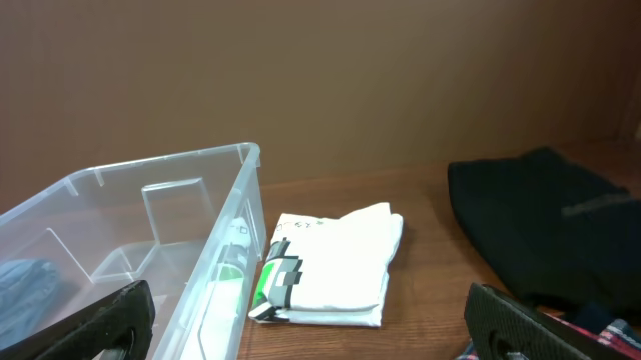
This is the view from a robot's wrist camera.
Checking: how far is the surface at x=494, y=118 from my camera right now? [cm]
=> 56.5 cm.
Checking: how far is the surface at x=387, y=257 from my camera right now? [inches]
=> 14.1 in.
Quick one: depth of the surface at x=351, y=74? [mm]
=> 538 mm.
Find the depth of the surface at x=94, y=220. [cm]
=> 45.9 cm.
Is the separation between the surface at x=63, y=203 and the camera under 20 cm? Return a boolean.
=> False
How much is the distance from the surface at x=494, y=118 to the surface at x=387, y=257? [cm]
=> 36.6 cm.
